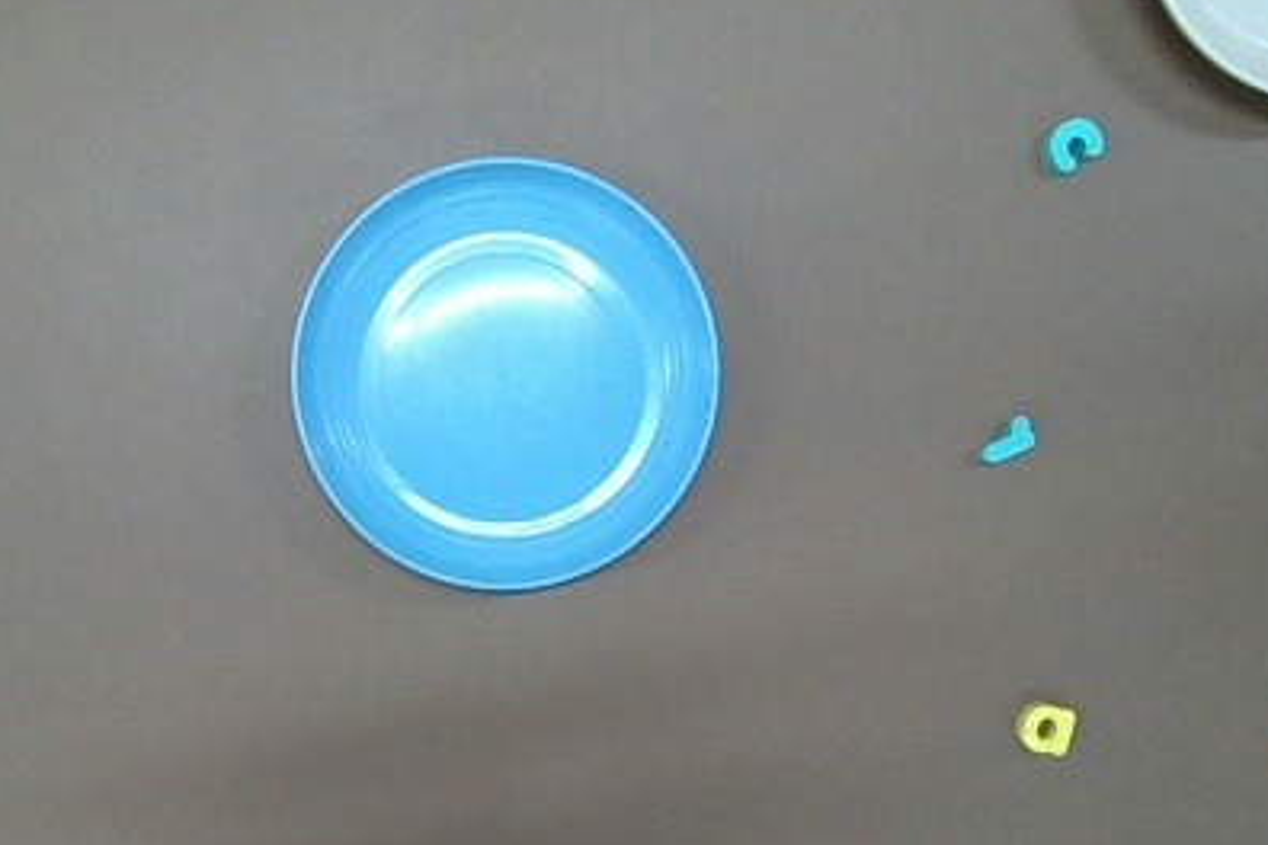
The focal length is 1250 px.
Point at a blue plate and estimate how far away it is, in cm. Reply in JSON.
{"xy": [504, 334], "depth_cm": 58.6}
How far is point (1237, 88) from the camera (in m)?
0.583
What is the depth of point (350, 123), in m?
0.577
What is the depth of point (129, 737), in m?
0.619
